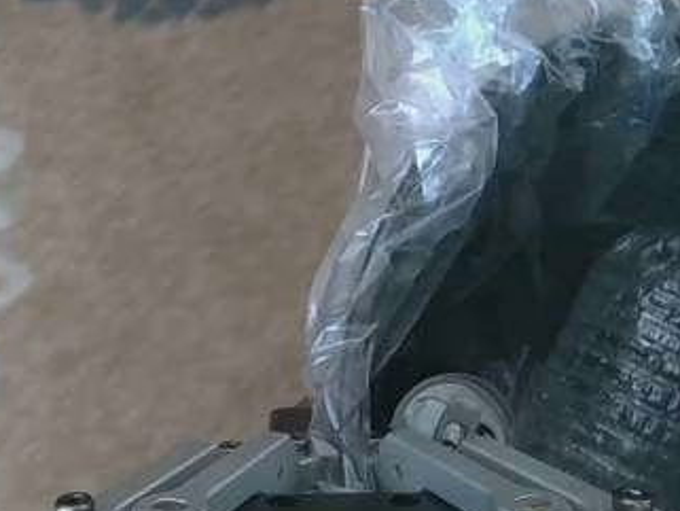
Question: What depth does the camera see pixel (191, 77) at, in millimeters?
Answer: 569 mm.

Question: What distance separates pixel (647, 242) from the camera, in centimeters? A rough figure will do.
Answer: 23 cm.

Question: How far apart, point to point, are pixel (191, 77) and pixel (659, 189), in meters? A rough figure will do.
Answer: 0.41 m.

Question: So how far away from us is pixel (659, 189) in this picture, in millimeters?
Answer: 219 mm.

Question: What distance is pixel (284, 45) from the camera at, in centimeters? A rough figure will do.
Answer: 60 cm.

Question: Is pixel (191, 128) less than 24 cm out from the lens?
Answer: Nope.

